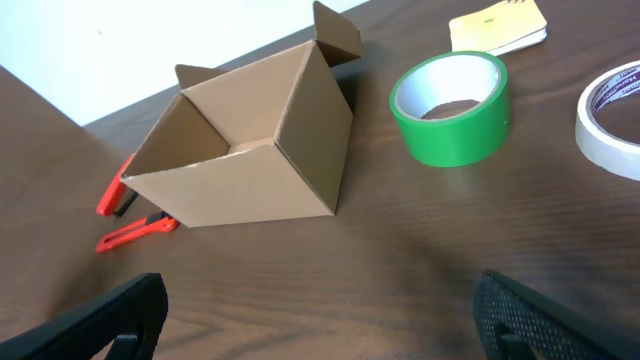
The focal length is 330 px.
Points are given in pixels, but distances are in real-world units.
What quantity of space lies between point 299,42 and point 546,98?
16.33 inches

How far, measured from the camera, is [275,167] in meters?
0.25

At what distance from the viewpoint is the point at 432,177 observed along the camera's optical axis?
0.27 metres

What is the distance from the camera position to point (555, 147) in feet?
0.77

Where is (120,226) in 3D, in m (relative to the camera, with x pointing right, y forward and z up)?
(-0.281, 0.460, -0.068)

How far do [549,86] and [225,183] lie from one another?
0.937 feet

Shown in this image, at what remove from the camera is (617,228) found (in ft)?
0.62

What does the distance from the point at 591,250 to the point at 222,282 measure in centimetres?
28.1

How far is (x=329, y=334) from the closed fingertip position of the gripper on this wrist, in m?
0.15

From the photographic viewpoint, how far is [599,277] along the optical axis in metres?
0.18

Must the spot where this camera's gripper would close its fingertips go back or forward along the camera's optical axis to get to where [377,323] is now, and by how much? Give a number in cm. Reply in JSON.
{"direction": "forward", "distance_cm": 12.2}

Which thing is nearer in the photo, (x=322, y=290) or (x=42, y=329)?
(x=42, y=329)

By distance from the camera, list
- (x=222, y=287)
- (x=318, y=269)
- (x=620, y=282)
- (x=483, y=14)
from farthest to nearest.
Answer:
(x=483, y=14), (x=222, y=287), (x=318, y=269), (x=620, y=282)

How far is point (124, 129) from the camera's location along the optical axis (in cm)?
73.1

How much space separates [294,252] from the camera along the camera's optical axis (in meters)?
0.29

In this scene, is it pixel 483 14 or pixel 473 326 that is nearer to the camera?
pixel 473 326

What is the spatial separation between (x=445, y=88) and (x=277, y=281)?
0.23m

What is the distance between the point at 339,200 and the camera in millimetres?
301

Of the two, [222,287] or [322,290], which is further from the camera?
[222,287]

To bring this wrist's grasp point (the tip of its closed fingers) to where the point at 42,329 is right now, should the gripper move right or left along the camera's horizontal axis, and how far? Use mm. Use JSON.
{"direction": "left", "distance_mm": 53}

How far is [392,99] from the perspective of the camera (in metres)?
0.28

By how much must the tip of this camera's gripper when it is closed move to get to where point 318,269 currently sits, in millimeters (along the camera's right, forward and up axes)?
(1, 170, -39)

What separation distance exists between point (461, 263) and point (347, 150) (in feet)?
0.54

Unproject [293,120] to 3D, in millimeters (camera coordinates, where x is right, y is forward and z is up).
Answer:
(-18, 252, 45)

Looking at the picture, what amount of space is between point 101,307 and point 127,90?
2.911 feet

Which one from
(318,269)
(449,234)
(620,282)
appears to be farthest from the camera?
(318,269)

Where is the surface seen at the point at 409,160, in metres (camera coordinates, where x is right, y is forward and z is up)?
(0.083, 0.292, 0.016)
